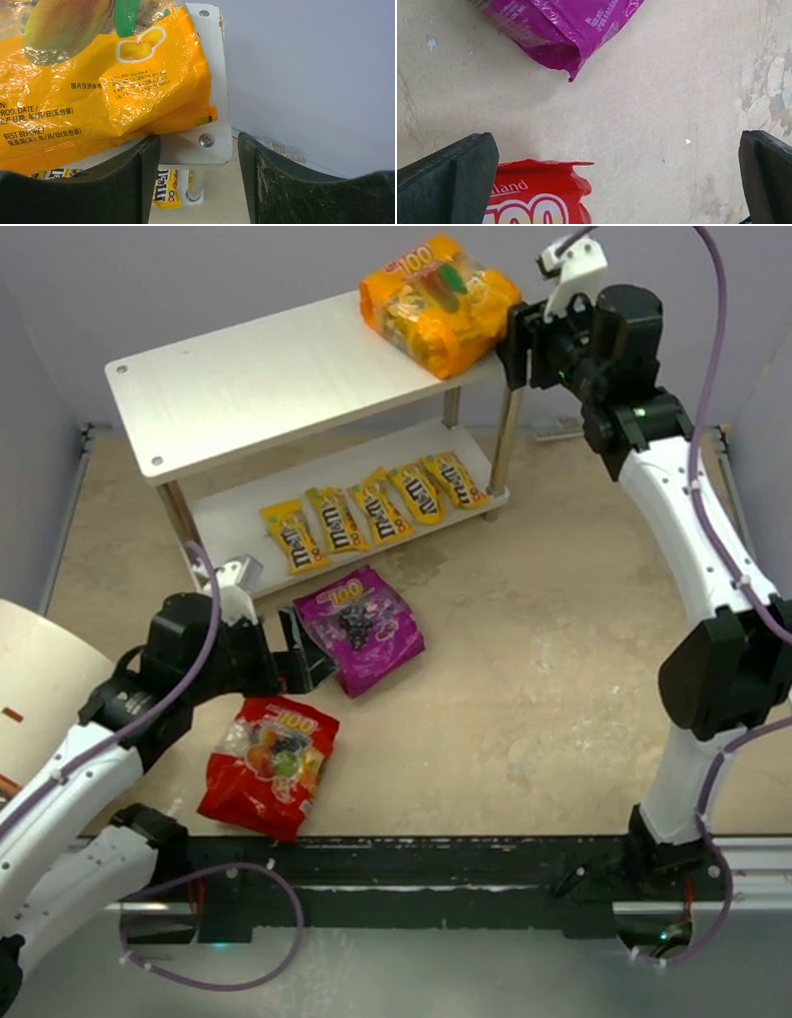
Query: Tell me which of point (751, 186) and point (512, 48) is more distant from the lens. Format: JSON
Result: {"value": "point (512, 48)"}
Query: Tell me which of point (487, 119) and point (656, 157) is more distant from the lens. Format: JSON
Result: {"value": "point (656, 157)"}
Query: Tell me which of point (465, 114) and point (590, 109) is more distant from the lens. Format: JSON
Result: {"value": "point (590, 109)"}
Query: Between point (465, 114) and point (656, 157), what's the distance (mm)? Format: JSON
Result: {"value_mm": 152}
Query: the depth at point (507, 61) (mm)? Format: JSON
Result: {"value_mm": 277}
Query: What distance separates point (487, 119) from point (590, 109) (mm)? Format: JSON
Result: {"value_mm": 73}
